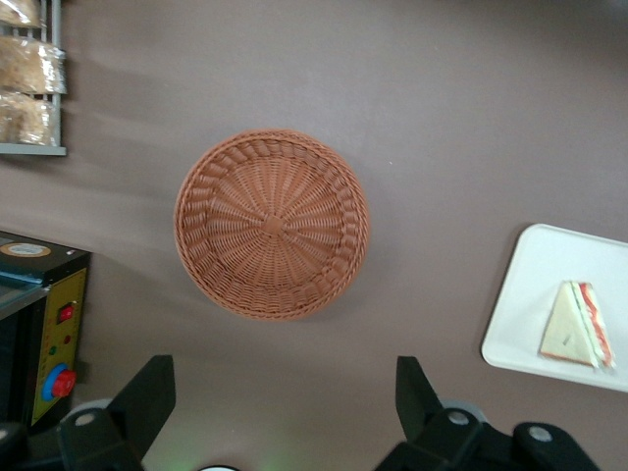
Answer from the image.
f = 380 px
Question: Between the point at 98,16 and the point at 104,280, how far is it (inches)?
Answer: 16.0

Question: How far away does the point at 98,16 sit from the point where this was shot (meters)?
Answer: 0.556

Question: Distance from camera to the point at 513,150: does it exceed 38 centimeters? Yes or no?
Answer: Yes.

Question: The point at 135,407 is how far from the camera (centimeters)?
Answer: 11.6

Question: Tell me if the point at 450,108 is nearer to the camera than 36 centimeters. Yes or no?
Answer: No.

